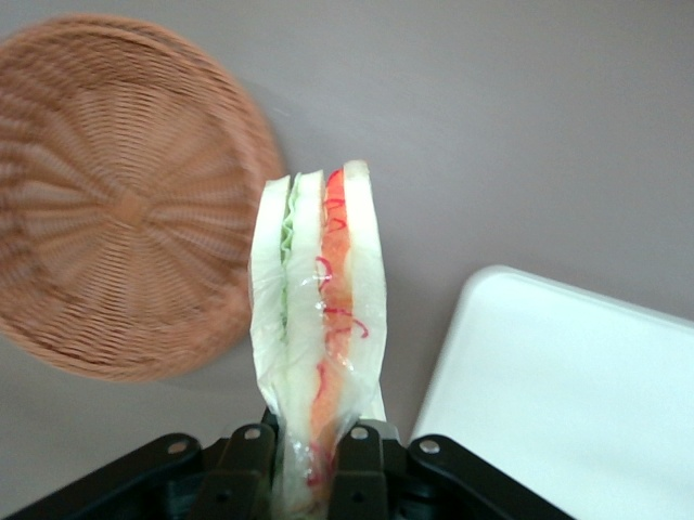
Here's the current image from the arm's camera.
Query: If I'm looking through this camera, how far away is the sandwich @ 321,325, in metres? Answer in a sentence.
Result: Seen from the camera, the sandwich @ 321,325 lies at a depth of 0.133 m.
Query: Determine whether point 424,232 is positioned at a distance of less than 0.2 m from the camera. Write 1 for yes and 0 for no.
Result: 0
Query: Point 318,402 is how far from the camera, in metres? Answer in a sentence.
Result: In this image, the depth of point 318,402 is roughly 0.122 m.
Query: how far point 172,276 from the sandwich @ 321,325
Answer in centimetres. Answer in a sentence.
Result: The distance of point 172,276 from the sandwich @ 321,325 is about 29.7 cm.
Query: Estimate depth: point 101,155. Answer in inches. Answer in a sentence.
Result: Along the camera's viewing axis, point 101,155 is 14.7 in out.
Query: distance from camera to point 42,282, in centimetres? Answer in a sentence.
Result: Point 42,282 lies at roughly 39.0 cm from the camera.
